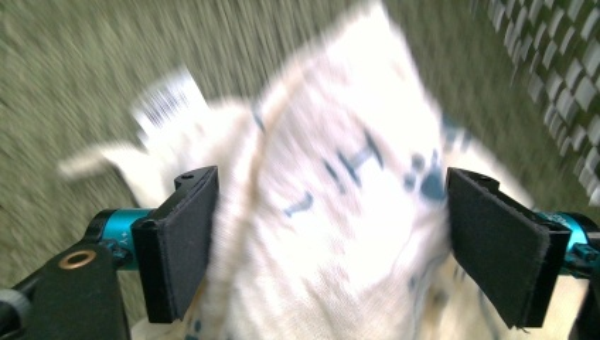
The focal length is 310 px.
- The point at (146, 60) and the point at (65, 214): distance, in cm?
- 12.2 centimetres.
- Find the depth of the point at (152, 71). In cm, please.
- 22.7 centimetres.
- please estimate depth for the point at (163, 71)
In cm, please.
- 22.7 centimetres.
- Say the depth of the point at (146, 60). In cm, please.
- 22.9 centimetres.
